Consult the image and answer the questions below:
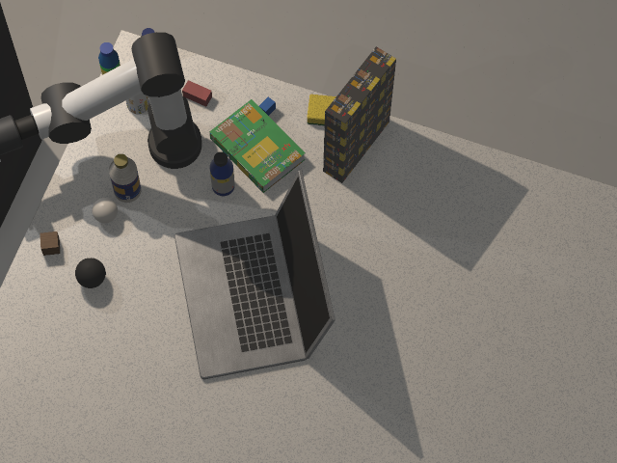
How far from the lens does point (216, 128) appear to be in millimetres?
3691

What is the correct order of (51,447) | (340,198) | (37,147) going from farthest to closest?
(37,147)
(340,198)
(51,447)

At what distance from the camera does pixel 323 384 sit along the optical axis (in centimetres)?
348.2

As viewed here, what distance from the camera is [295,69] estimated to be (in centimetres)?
471.0

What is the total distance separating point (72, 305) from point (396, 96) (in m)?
1.467

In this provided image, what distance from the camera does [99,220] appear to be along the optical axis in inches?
141.68

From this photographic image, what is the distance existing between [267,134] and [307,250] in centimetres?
37.6

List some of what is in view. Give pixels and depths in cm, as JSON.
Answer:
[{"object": "bottle", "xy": [124, 178], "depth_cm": 355.1}]

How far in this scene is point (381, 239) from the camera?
3.620m

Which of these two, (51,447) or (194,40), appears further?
(194,40)

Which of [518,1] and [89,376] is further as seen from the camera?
[518,1]

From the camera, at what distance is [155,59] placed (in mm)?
3322

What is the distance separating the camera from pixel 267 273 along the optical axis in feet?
11.720

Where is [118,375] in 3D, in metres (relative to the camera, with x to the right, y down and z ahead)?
(-0.408, 0.309, 3.487)

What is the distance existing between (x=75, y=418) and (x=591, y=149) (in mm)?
1850

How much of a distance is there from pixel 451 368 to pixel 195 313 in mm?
567

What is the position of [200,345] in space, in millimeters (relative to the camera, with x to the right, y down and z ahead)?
(-233, 246, 3503)

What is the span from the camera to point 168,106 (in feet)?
11.369
